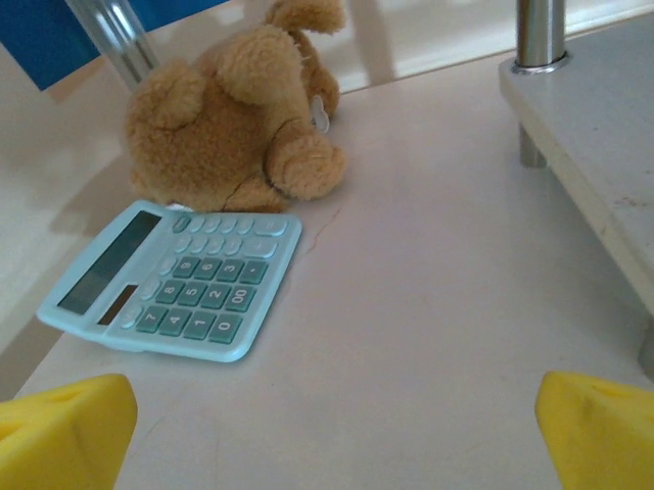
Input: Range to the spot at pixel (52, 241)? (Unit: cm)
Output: 36.5
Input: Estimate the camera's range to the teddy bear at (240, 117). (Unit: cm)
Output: 29.0
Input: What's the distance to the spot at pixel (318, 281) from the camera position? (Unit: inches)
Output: 9.9
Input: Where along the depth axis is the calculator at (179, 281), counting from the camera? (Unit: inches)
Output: 10.3
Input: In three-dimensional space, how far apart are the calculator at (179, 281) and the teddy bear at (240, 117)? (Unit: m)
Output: 0.124
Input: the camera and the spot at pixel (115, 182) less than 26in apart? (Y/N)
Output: Y
